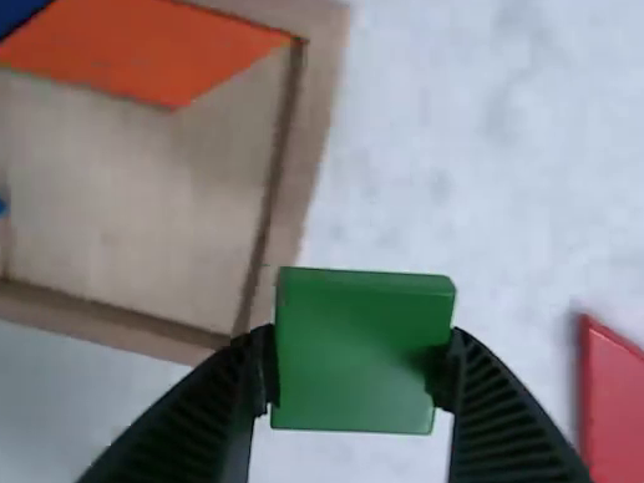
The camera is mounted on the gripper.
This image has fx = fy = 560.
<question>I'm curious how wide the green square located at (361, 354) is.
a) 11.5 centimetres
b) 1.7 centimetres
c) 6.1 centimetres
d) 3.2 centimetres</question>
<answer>d</answer>
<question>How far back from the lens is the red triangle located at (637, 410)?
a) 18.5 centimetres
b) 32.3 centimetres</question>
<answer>a</answer>
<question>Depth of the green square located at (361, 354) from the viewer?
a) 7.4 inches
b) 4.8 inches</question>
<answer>b</answer>
